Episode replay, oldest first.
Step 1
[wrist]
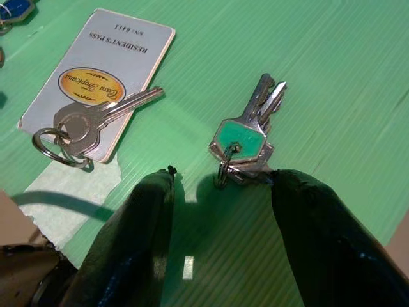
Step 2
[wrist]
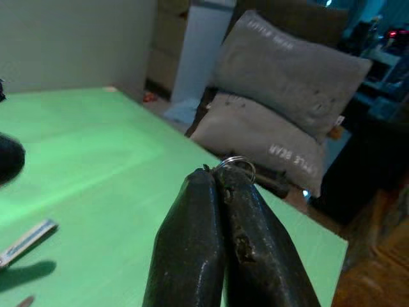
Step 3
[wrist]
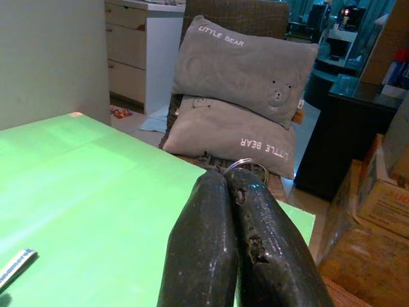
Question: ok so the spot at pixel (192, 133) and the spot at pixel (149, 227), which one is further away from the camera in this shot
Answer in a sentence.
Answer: The farther one is the spot at pixel (192, 133).

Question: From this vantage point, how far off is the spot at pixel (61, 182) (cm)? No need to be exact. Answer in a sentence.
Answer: It's 43 centimetres away.

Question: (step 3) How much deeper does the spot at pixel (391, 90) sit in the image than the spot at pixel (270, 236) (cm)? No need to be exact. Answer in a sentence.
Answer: It's 102 centimetres deeper.

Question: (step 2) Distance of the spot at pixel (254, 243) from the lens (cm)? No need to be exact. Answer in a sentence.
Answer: The spot at pixel (254, 243) sits about 6 centimetres away.

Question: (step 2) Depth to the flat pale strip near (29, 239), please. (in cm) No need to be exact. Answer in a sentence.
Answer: The flat pale strip near (29, 239) sits about 26 centimetres away.

